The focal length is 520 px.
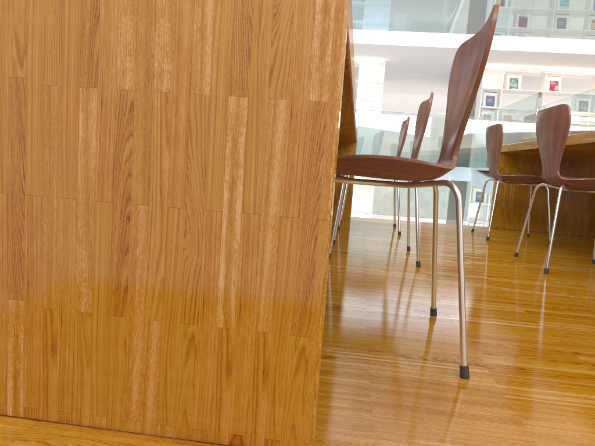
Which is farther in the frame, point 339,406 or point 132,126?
point 339,406

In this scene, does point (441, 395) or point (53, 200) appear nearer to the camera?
point (53, 200)

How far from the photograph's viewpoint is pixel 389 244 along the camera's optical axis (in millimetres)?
2627

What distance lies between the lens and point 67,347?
693mm

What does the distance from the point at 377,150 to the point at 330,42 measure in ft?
10.8

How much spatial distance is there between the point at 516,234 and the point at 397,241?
119 centimetres

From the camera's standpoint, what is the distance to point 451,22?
815 cm

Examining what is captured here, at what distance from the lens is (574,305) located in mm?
1608

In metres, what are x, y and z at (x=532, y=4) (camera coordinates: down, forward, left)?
(-3.39, 7.98, -3.64)

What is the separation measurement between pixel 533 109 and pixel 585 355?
4866 millimetres

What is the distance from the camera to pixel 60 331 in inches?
27.3

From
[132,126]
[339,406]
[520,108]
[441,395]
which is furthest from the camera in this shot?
[520,108]

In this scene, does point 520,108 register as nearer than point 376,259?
No

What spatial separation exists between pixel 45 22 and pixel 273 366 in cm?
52

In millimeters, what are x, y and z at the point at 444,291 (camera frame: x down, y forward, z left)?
(221, 1670, -477)

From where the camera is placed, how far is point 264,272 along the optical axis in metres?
0.65

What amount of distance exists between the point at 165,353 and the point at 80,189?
241mm

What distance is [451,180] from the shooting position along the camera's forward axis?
3836mm

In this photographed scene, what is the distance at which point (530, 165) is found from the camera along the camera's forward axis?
3.73 meters

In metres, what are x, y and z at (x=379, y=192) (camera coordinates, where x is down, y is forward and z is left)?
(-0.23, 3.87, -0.61)

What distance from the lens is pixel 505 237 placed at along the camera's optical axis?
3270 mm

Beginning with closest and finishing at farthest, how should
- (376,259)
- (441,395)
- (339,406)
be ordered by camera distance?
(339,406), (441,395), (376,259)

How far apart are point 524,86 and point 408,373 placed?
1147 cm
